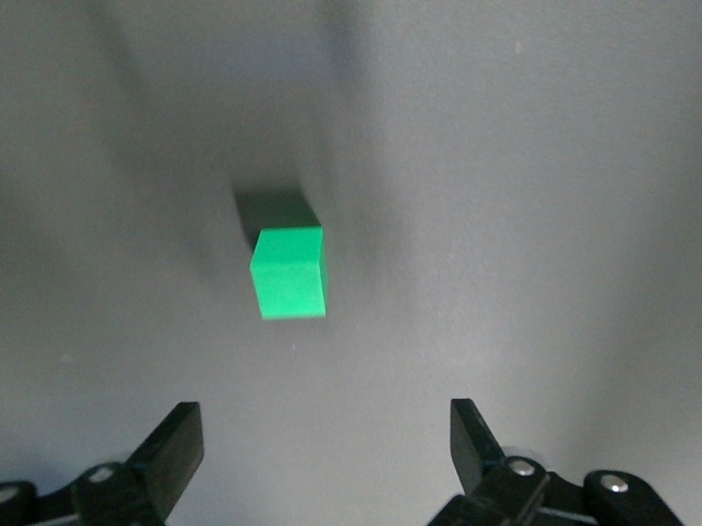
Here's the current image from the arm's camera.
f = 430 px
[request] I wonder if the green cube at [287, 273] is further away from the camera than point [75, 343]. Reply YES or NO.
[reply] NO.
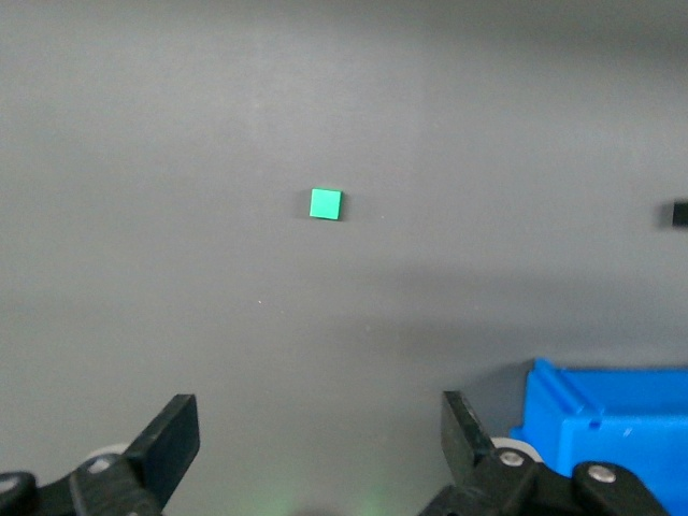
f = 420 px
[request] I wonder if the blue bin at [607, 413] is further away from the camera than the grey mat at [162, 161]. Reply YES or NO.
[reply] NO.
